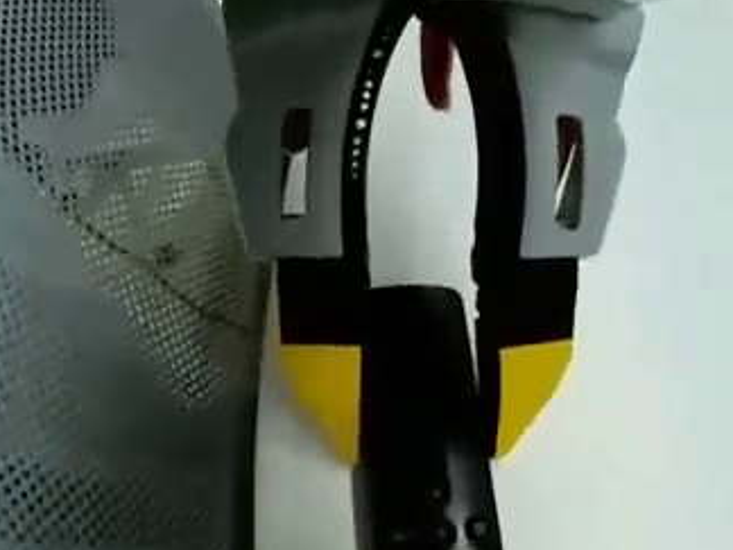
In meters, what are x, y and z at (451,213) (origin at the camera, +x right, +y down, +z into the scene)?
(0.037, -0.027, 0.207)

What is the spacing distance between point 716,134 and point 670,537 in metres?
0.265

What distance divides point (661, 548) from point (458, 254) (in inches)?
5.47

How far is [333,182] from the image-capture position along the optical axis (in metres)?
0.108

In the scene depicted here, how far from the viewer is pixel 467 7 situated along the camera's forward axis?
9.7cm

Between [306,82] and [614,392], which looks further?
[614,392]

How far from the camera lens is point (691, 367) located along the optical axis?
158 mm

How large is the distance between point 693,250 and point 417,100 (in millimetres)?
167

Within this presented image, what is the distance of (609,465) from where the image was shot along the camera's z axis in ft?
0.458

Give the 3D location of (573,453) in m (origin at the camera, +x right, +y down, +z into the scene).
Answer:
(0.070, 0.061, 0.143)

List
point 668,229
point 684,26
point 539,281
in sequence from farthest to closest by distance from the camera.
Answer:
point 684,26
point 668,229
point 539,281

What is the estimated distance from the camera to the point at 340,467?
5.78 inches

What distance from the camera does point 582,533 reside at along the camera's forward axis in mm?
127

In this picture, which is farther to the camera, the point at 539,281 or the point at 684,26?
the point at 684,26

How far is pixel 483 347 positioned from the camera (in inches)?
5.00

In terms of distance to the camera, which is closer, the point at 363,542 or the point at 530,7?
the point at 530,7

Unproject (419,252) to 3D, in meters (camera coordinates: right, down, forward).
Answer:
(0.022, -0.009, 0.195)

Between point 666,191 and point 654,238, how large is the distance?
4.1 centimetres

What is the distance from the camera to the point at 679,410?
5.83 inches

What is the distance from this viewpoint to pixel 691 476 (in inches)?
5.22

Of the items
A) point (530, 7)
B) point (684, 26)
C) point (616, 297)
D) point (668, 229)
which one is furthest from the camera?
point (684, 26)

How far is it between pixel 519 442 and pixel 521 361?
0.144 ft

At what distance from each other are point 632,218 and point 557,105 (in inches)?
5.31
